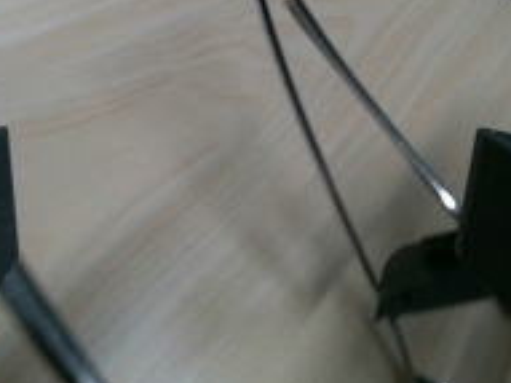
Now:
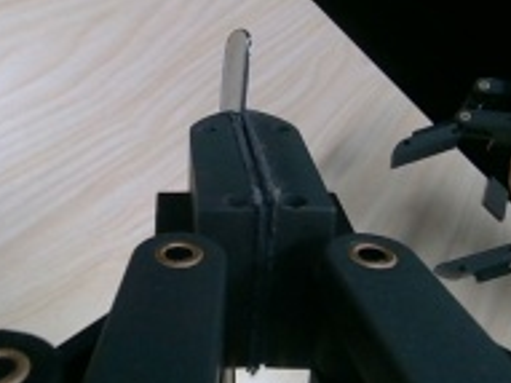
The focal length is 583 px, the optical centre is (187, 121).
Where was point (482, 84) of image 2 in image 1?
moved
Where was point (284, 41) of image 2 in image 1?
out of view
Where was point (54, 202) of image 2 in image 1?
[101, 4]
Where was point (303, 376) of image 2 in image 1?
hidden
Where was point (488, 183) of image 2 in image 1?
out of view
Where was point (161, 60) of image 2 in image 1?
out of view
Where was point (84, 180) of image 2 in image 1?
out of view
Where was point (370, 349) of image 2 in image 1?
on the gripper
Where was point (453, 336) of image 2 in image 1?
on the gripper
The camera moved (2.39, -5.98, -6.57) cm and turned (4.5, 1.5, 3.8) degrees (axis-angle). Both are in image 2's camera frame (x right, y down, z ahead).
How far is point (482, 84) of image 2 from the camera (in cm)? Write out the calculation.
Match in image 1: it moved, so can't triangulate
Depth by eye ≈ 33.1 cm
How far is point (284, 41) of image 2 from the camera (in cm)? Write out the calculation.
Match in image 1: out of view, so can't triangulate
Depth by eye ≈ 46.0 cm
